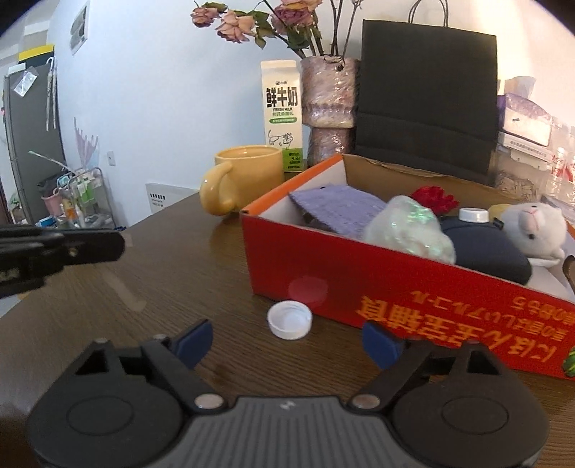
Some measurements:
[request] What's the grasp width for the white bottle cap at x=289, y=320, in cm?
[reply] It's about 3.1 centimetres across.
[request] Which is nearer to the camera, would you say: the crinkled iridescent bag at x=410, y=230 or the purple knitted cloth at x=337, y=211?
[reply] That's the crinkled iridescent bag.
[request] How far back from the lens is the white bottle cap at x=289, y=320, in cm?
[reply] I'd estimate 18.2 centimetres.
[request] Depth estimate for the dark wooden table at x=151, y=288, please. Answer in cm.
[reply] Its depth is about 22.6 centimetres.
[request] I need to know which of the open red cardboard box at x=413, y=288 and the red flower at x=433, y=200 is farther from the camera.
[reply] The red flower is further.
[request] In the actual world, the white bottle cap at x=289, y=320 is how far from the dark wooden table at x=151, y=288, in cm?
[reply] Roughly 13.8 centimetres.
